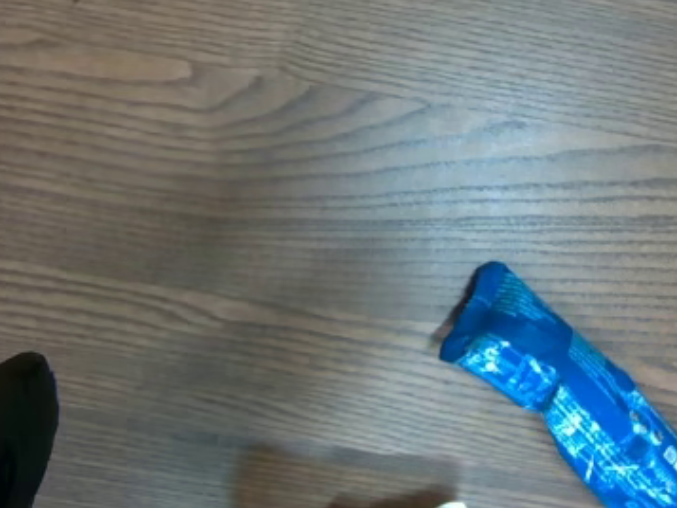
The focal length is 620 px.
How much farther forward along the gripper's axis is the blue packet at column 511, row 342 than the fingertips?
168 mm
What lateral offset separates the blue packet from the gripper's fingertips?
right by 70 mm
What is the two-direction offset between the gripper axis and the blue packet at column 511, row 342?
right by 70 mm; down by 139 mm
